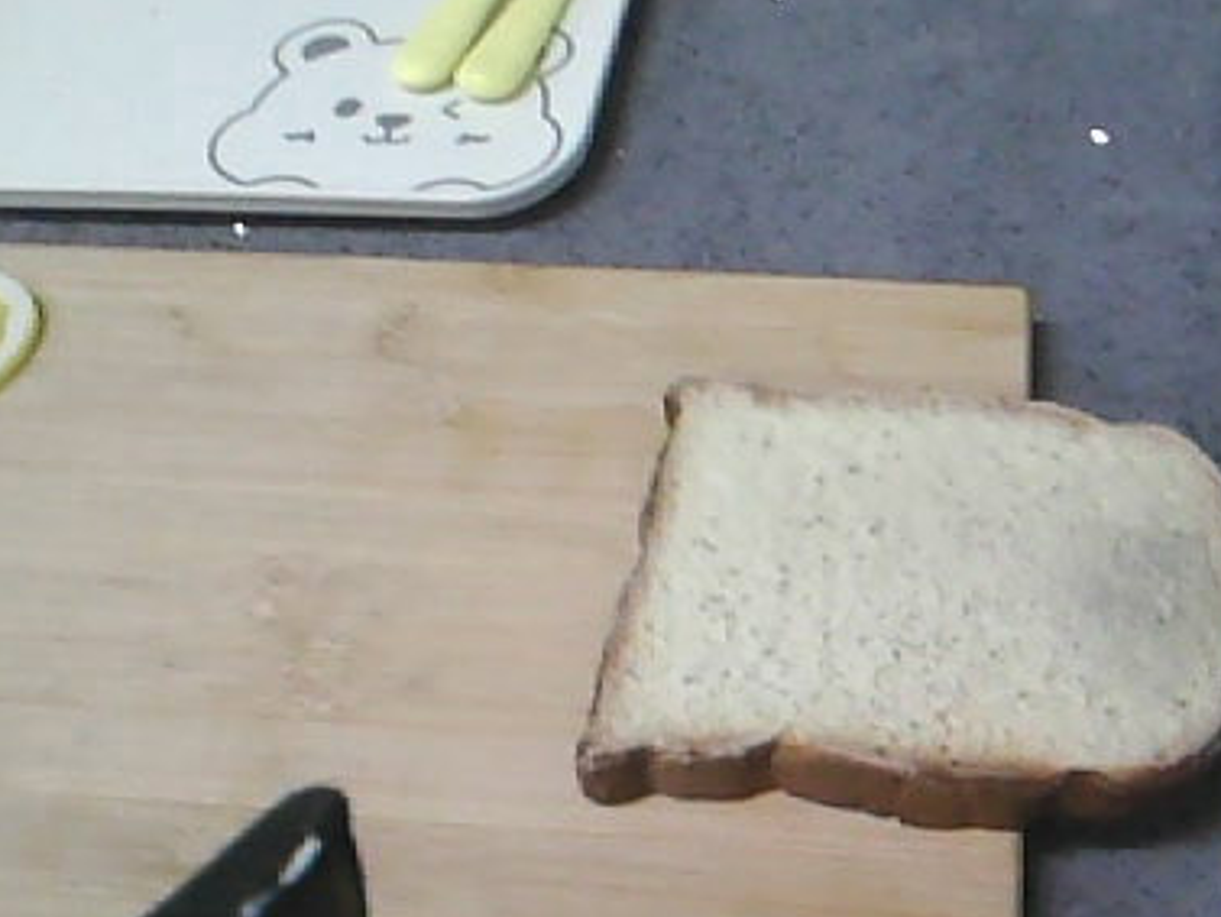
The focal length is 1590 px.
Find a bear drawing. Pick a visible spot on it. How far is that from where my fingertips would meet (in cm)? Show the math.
Where the fingertips would meet: at (828, 886), depth ≈ 11.7 cm
Bear drawing: at (331, 121), depth ≈ 53.1 cm
Ahead = object depth - fingertip depth = 53.1 - 11.7 = 41.4 cm
Right of the fingertips ≈ -15.4 cm
Down from the fingertips ≈ -14.0 cm
Total distance = √(ahead² + right² + down²) = √(41.4² + (-15.4)² + (-14.0)²) = 46.3 cm
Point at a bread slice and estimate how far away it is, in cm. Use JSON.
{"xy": [914, 607], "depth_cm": 34.4}
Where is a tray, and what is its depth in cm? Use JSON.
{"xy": [137, 24], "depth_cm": 57.6}
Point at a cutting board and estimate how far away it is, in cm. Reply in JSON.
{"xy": [289, 520], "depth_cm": 39.3}
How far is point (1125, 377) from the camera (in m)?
0.436
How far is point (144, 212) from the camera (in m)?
0.505
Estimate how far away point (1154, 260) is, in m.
0.468
